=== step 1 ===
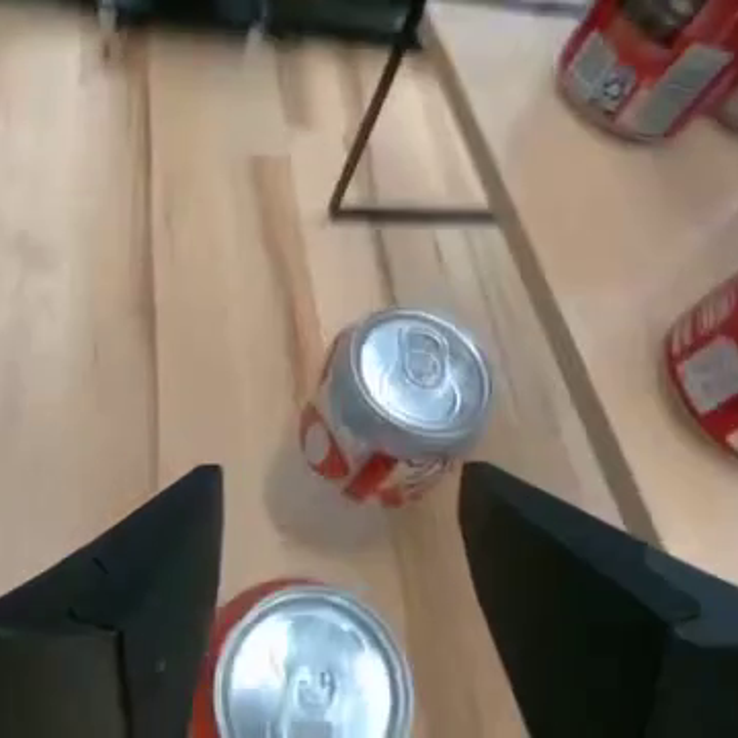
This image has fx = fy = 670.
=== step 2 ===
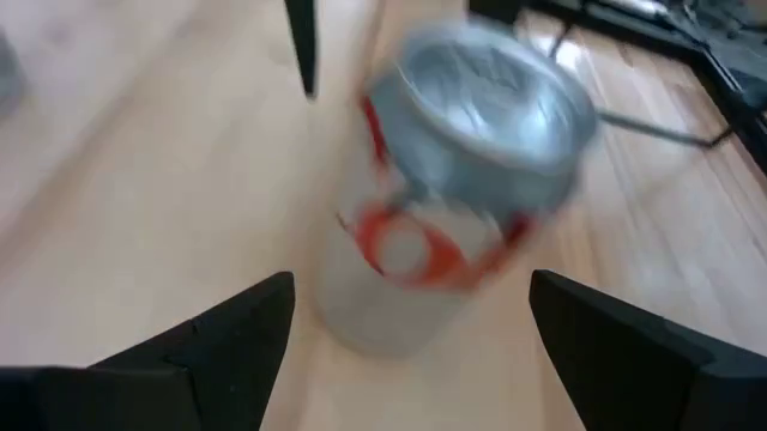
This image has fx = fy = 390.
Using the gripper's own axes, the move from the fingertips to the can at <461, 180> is 1.0 centimeters right, 3.0 centimeters up and 0.2 centimeters back.
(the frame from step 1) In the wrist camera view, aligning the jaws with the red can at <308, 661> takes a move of 0.5 centimeters left and 7.7 centimeters down.
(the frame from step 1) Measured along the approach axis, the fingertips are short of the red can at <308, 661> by 4.2 centimeters.
